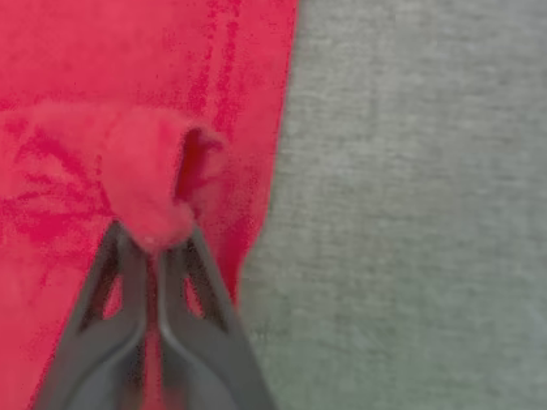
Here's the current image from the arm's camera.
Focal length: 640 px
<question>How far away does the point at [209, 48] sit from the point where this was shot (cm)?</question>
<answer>From where the picture was taken, the point at [209, 48] is about 13.5 cm away.</answer>
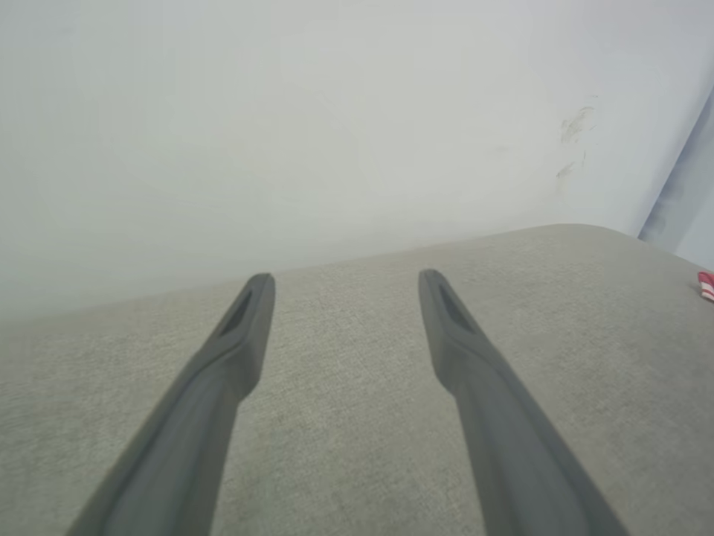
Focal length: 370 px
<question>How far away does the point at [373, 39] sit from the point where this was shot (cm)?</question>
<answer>From where the picture was taken, the point at [373, 39] is about 42.1 cm away.</answer>
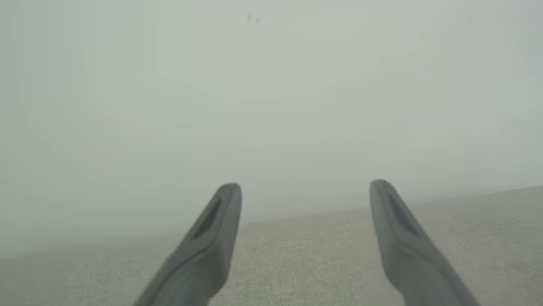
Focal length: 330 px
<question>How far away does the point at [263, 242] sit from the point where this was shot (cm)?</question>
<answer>From where the picture was taken, the point at [263, 242] is about 39.9 cm away.</answer>
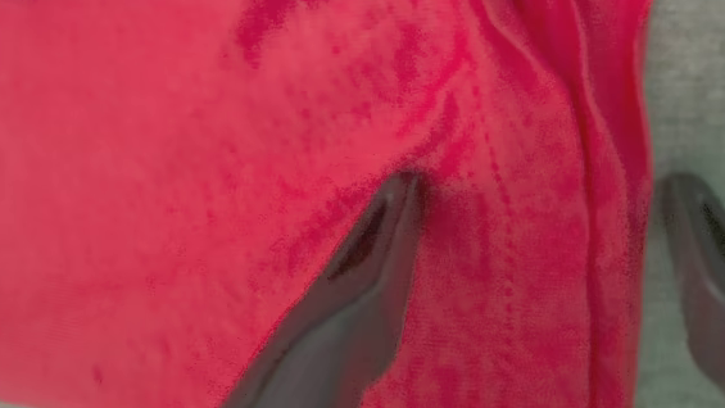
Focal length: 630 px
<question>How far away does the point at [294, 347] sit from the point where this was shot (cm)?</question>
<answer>From where the picture was taken, the point at [294, 347] is about 7.8 cm away.</answer>
